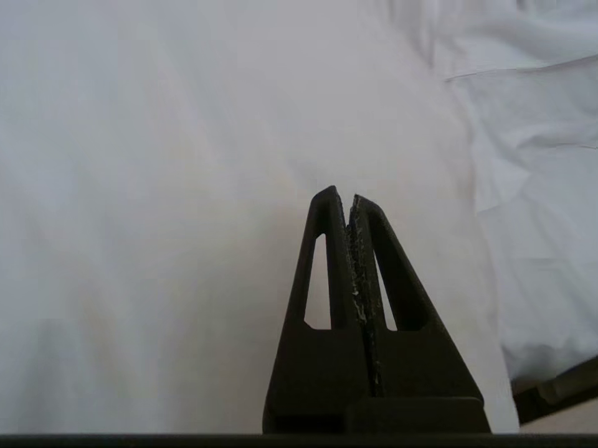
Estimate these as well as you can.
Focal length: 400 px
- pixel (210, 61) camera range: 19.7 centimeters.
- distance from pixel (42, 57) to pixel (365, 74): 14.8 centimeters.
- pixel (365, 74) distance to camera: 20.5 centimeters.
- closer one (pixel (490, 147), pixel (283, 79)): Pixel (283, 79).
